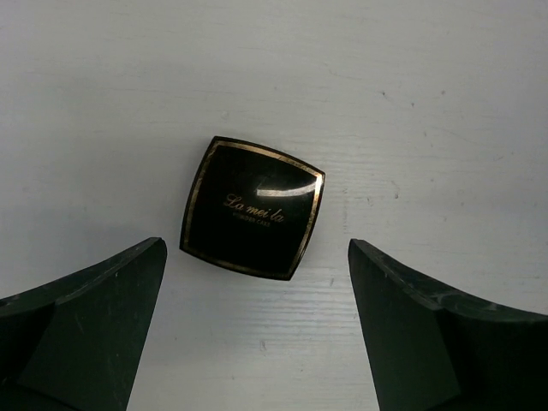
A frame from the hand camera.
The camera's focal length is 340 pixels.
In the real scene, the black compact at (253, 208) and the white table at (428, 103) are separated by 12.2 cm, point to point.
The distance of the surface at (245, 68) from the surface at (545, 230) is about 21.2 cm.
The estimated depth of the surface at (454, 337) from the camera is 6.5 cm.
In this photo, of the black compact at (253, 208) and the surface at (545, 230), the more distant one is the surface at (545, 230).
